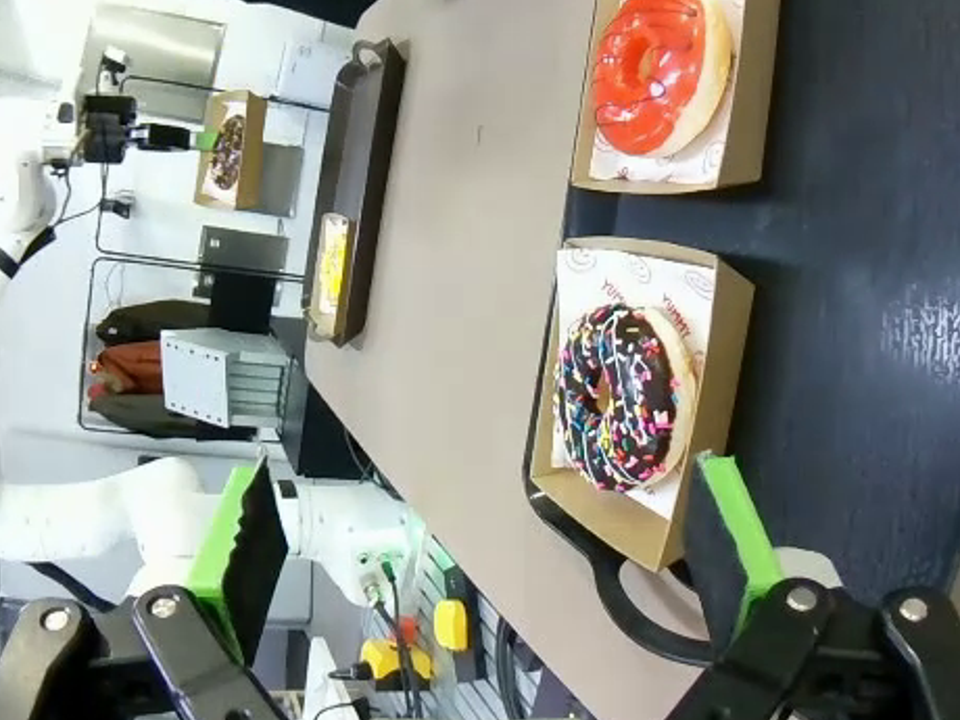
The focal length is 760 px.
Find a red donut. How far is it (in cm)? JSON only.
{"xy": [664, 51], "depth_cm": 37.0}
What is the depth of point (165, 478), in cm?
96.9
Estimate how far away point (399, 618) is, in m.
0.976
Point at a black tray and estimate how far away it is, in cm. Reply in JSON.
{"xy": [877, 238], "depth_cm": 26.8}
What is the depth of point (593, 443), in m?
0.367
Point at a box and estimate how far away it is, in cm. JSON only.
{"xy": [725, 155], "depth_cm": 32.5}
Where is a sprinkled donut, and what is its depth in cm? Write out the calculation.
Position in the image: (622, 401)
Edges: (613, 488), (635, 310)
Size in pixels = √((635 - 613)² + (488 - 310)²) = 179 px
True size ≈ 8.9 cm
Depth = focal length × true size / size in pixels = 760 × 8.9 / 179 = 37.8 cm
